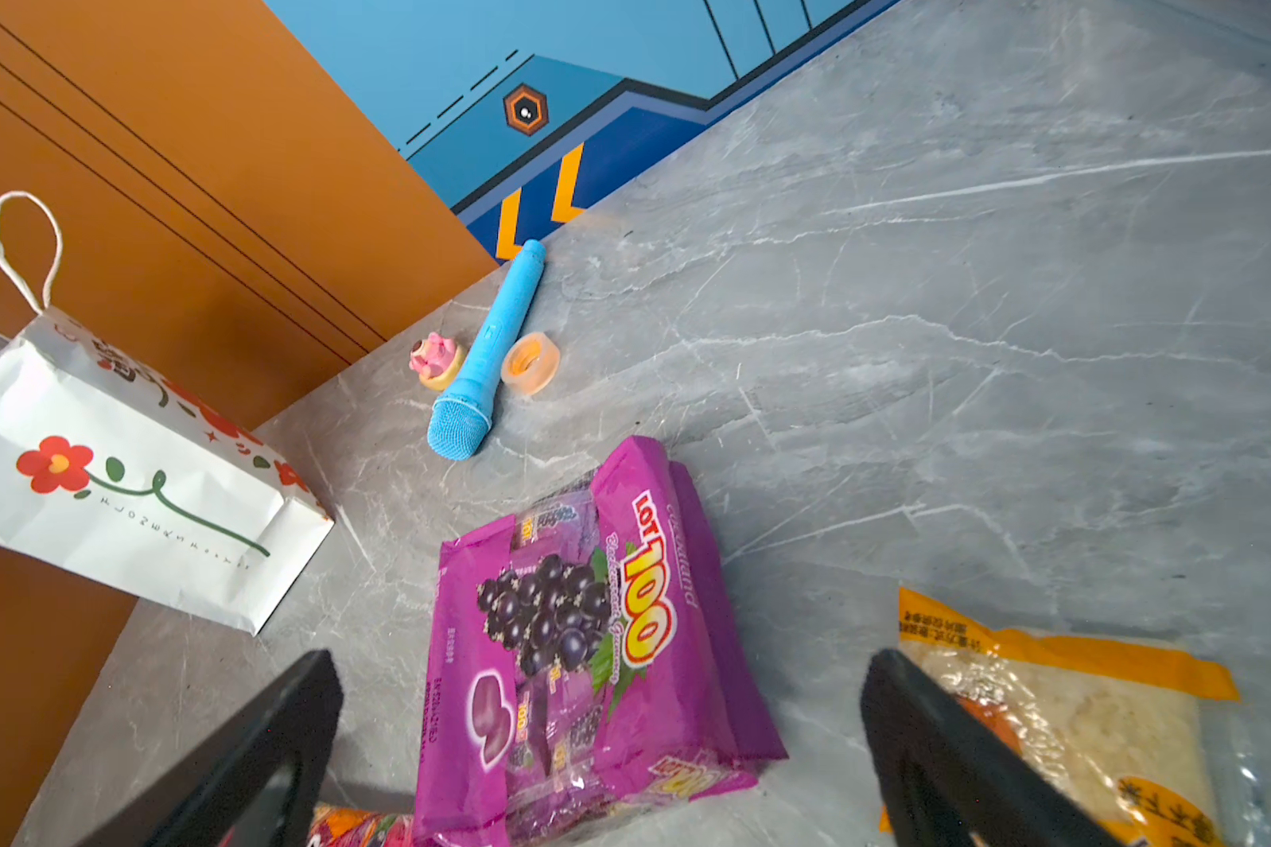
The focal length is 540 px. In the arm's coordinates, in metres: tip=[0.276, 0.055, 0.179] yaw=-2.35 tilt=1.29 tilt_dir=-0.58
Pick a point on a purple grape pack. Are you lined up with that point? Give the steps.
Purple grape pack: pixel (571, 635)
Spot straight below the gripper: (850, 798)
Error right in the image ≈ -0.087 m
Error up in the image ≈ 0.054 m
Image right, in the arm's axes = (cos(yaw), sin(yaw)) = (cos(-2.35), sin(-2.35)) = (-0.703, -0.711)
Image up, in the arm's axes = (-sin(yaw), cos(yaw)) = (0.711, -0.703)
Move = error right · image right + error up · image up = -0.087 · (-0.703, -0.711) + 0.054 · (0.711, -0.703) = (0.100, 0.024) m
New position = tip + move = (0.276, 0.055) + (0.100, 0.024) = (0.376, 0.079) m
Distance to move = √(0.100² + 0.024²) = 0.103 m
Lined up (within 0.02 m)? 0.103 ≥ 0.02, so no
